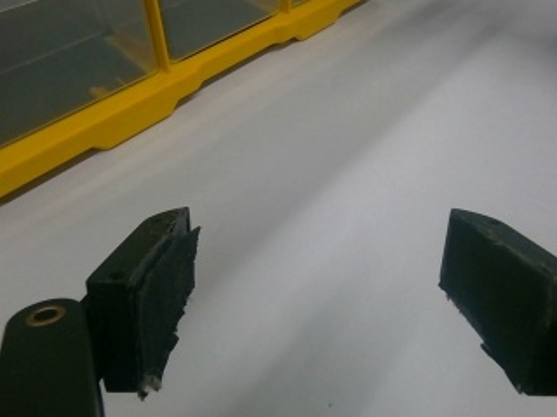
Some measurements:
> Which is further off, the spot at column 46, row 181 or the spot at column 340, row 124?
I'd go with the spot at column 340, row 124.
> Nearer to camera: the spot at column 169, row 223, or the spot at column 359, row 131?
Should be the spot at column 169, row 223.
> What's the camera depth reading for the spot at column 432, row 297? Use centimeters.
Close to 19 centimeters.
> What distance is the spot at column 462, row 89 from the camera at? Use centimeters.
It's about 30 centimeters away.
